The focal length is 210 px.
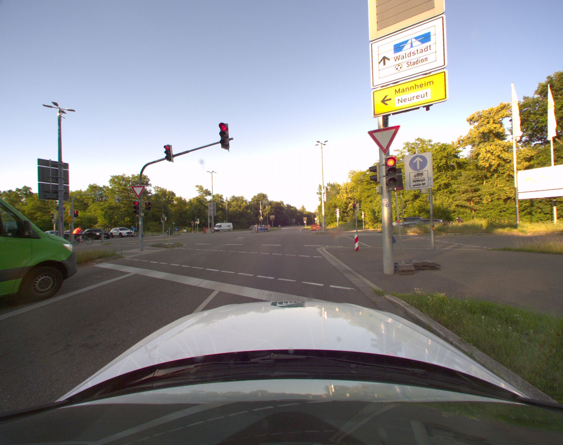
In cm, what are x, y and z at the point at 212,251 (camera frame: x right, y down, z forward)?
(-409, 166, 1186)

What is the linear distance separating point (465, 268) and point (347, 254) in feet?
14.0

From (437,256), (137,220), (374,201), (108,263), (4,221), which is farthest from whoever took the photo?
(137,220)

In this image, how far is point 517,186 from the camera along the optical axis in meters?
16.1

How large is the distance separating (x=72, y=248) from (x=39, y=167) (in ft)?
87.3

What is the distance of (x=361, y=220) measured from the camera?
48.7 metres

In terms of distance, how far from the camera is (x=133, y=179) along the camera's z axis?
7084 centimetres

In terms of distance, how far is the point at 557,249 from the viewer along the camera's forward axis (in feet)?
25.4

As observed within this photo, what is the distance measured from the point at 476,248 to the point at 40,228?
49.3ft

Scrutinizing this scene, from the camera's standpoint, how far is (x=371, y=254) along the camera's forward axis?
29.5 ft

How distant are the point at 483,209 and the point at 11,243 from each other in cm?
4698

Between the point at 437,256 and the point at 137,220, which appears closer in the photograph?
the point at 437,256

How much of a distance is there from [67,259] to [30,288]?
0.86 m

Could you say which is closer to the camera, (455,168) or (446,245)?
(446,245)

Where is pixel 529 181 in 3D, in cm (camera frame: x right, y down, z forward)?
(1797, -290, 1549)

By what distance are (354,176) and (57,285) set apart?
6763 centimetres

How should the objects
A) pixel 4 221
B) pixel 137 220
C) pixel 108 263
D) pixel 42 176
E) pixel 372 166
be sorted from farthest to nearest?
pixel 137 220
pixel 42 176
pixel 108 263
pixel 372 166
pixel 4 221

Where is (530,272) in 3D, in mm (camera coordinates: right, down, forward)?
(6022, 1242, 5176)

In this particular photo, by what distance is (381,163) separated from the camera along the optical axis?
19.6ft

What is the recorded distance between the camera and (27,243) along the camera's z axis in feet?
13.6

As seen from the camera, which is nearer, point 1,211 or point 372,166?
point 1,211

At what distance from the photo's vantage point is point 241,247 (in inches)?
523

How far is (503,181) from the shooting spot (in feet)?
106
